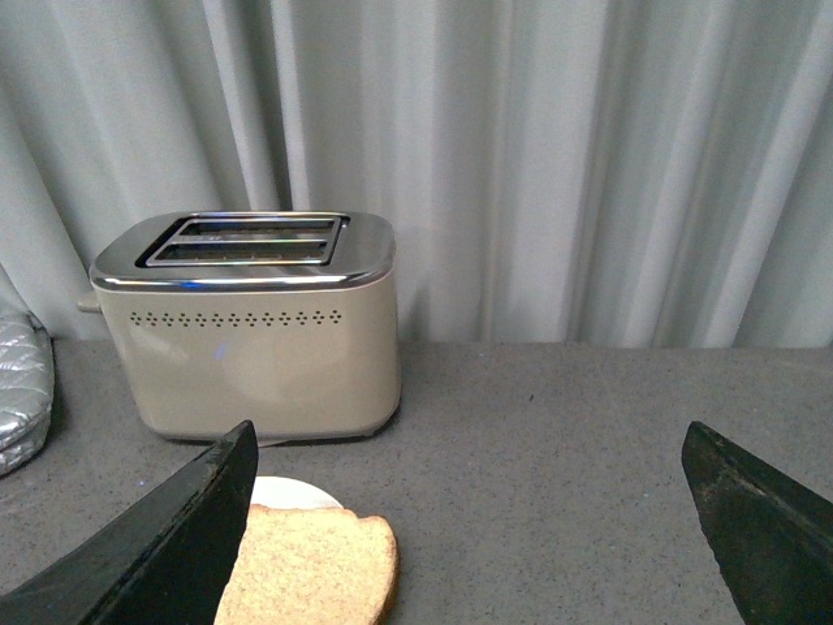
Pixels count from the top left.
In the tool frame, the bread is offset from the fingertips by 3.2 in left, 10.1 in down and 5.8 in forward.
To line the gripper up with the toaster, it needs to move 5.7 in left.
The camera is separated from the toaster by 16.0 in.
